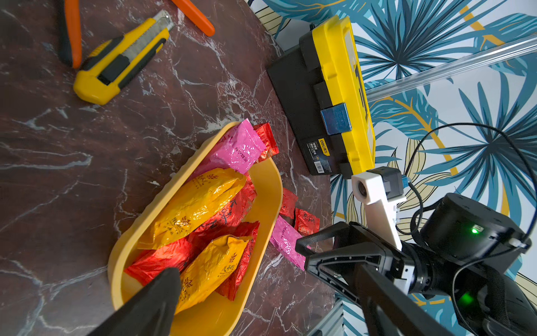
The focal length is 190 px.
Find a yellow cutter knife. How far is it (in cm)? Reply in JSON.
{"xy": [110, 67], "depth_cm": 19.3}
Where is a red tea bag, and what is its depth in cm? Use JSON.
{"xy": [289, 200], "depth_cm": 43.7}
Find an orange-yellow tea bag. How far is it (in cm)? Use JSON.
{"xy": [204, 195], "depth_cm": 19.1}
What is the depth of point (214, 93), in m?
0.325
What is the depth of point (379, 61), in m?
0.633
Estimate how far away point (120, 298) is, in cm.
14.4
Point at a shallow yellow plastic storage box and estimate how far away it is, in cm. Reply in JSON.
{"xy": [211, 319], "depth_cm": 22.6}
